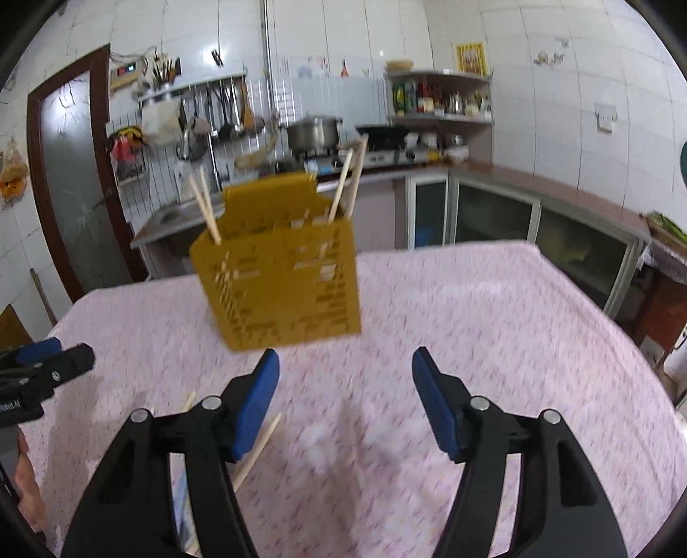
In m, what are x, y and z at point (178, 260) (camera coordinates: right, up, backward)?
(-0.799, 0.103, -1.090)

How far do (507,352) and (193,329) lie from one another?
0.39 meters

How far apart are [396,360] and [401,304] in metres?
0.09

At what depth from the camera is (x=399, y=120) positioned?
1.60m

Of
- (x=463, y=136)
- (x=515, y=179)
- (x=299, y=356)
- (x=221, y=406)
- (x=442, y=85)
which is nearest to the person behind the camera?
(x=221, y=406)

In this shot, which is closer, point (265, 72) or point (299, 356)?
point (299, 356)

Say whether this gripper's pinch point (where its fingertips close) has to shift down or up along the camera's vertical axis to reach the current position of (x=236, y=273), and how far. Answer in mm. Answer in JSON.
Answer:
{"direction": "up", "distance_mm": 44}

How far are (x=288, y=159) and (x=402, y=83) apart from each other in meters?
1.04

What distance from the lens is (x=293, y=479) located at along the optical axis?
154 mm

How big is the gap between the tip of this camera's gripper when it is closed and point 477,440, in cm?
8.1

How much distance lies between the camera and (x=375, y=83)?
1.43m

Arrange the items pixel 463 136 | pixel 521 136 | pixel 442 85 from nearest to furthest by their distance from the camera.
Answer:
1. pixel 521 136
2. pixel 442 85
3. pixel 463 136

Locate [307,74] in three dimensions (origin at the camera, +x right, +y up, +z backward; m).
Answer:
(-0.223, 1.238, -1.207)

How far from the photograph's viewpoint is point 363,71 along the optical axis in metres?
1.35

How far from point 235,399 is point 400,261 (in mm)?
368

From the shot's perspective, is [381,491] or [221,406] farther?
[381,491]

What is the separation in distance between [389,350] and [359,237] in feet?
3.47

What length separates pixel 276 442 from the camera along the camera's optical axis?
18.3cm

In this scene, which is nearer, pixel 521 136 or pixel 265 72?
pixel 265 72

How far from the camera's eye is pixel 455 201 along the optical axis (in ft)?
4.38

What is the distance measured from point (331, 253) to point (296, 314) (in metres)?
0.07

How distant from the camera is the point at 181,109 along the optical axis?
0.94m

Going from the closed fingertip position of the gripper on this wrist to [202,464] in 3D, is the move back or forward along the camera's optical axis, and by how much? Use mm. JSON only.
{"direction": "back", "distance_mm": 83}

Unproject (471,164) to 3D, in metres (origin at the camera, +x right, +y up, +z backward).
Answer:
(0.824, 0.764, -1.457)

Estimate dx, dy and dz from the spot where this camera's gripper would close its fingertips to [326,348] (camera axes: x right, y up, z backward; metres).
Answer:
(-0.020, -0.034, -0.146)

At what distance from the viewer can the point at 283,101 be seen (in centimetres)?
122.3

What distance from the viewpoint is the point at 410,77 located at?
1.35 meters
